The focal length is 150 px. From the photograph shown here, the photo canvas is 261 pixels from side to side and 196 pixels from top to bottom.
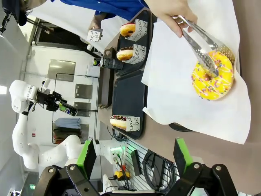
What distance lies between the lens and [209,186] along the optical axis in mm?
87

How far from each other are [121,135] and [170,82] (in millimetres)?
732

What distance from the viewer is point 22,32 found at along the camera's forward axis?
2848 millimetres

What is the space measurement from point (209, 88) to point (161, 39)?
24.3 centimetres

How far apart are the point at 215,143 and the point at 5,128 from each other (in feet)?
11.936

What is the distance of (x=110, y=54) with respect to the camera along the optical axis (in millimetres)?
970

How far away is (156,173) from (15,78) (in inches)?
144.37

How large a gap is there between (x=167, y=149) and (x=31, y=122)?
161.44 inches

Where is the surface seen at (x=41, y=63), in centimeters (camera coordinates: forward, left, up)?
(345.4, 243.8, 101.3)

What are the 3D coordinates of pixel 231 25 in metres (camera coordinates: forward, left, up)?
(0.213, -0.195, 0.148)

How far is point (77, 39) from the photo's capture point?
3.823 meters

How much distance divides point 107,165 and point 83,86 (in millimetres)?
2167

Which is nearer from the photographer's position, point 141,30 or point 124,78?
point 141,30

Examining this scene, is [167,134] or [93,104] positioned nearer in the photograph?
[167,134]

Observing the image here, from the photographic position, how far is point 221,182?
2.91 inches

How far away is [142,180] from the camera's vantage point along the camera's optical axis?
2.514 ft

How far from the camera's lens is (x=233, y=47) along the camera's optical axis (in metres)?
0.218

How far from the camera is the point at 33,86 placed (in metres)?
0.652

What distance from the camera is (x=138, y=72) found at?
1.938ft

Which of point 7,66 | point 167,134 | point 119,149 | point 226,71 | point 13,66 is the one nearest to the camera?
point 226,71

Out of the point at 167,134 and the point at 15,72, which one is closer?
the point at 167,134

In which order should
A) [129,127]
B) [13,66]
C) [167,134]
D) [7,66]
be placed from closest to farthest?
[167,134] → [129,127] → [7,66] → [13,66]

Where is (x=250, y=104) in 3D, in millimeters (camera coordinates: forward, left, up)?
(183, -193, -6)
